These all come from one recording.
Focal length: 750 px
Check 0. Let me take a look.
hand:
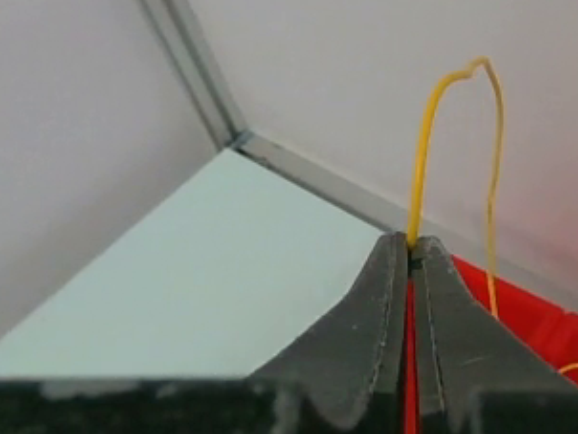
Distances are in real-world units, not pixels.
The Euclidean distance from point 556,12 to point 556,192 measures 0.140 m.
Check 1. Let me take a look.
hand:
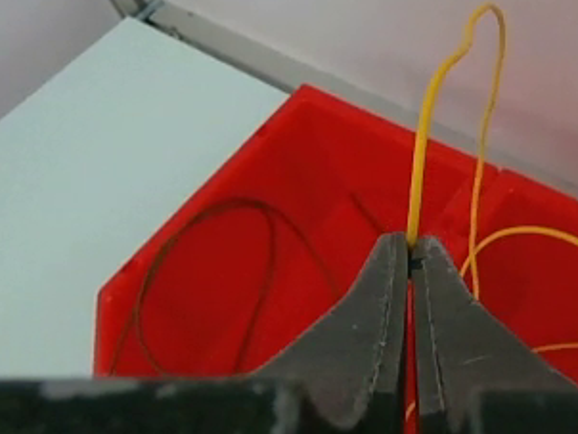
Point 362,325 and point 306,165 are 0.297 m apart.
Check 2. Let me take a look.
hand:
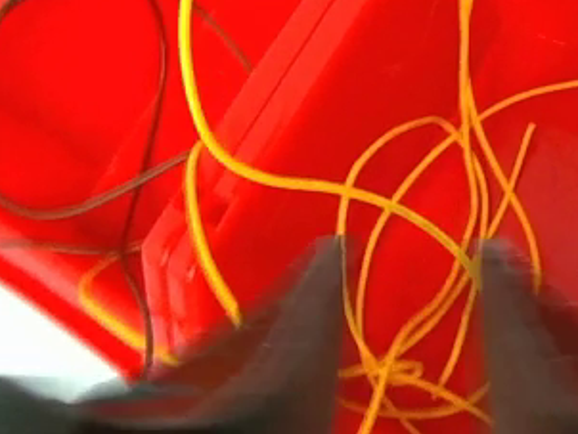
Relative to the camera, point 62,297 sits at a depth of 0.257 m.
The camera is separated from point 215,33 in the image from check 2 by 0.314 m.
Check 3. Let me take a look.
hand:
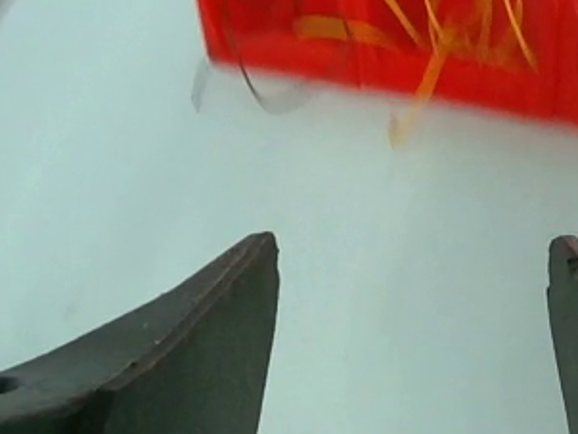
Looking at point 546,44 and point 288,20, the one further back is point 288,20.
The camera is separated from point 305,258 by 0.452 m.
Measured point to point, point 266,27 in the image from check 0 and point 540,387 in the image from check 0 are 0.540 m apart.
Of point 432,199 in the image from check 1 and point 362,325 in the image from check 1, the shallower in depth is point 362,325 in the image from check 1.
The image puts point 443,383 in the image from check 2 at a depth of 0.226 m.
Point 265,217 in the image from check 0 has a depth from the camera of 0.658 m.
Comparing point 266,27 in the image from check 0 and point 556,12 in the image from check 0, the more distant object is point 266,27 in the image from check 0.
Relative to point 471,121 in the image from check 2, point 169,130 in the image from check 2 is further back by 0.070 m.
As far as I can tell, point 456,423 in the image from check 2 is 0.223 m from the camera.
